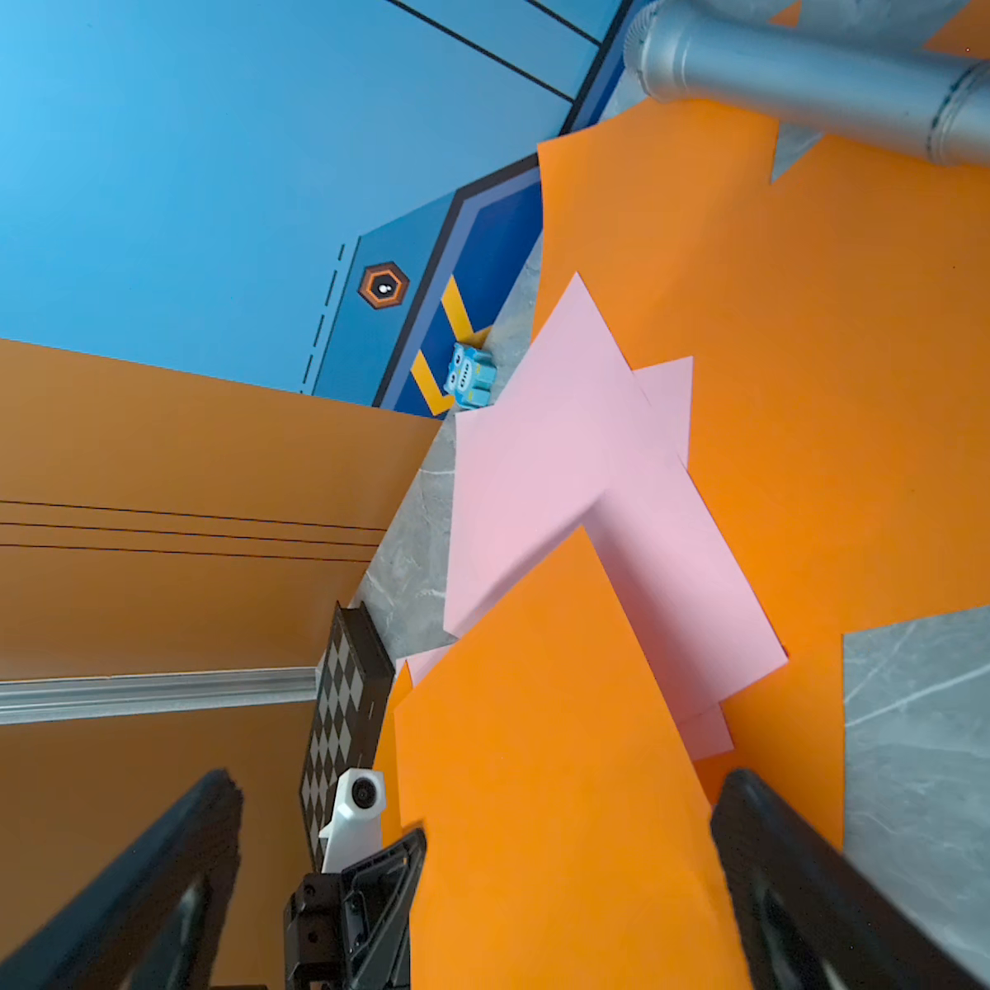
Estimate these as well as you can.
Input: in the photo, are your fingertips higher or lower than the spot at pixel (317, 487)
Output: Lower.
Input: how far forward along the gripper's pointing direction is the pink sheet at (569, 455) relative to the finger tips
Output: Approx. 32.7 centimeters.
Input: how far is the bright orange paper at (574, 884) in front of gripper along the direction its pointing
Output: Approx. 8.7 centimeters.
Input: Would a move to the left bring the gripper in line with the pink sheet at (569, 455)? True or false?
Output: False.
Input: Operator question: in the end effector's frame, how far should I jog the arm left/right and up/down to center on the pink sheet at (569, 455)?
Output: Right by 6.7 centimeters and down by 8.4 centimeters.
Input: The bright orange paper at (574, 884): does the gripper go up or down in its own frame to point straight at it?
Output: Down.
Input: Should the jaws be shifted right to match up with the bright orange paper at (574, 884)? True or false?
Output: True.
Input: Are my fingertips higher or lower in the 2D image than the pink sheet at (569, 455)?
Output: Lower.
